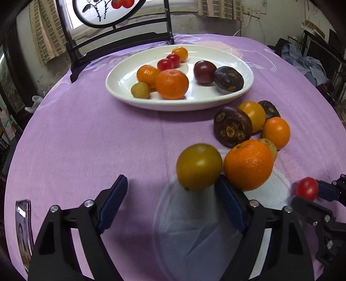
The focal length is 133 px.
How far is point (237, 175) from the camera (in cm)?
8.8
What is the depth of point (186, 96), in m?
0.179
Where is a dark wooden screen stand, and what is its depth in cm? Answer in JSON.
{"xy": [121, 45], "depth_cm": 33.0}
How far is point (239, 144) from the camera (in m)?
0.099
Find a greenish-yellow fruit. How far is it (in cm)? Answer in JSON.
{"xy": [199, 167], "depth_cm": 9.4}
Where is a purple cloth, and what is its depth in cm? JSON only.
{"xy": [87, 140], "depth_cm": 16.0}
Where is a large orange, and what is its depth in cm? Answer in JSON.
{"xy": [248, 165], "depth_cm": 8.3}
